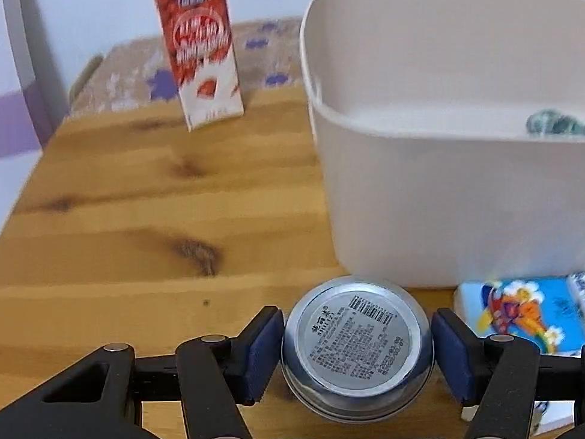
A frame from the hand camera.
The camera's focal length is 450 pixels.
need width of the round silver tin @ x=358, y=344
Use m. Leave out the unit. 0.045
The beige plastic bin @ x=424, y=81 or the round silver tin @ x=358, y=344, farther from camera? beige plastic bin
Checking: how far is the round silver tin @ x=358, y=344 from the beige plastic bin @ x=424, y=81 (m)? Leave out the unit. 0.272
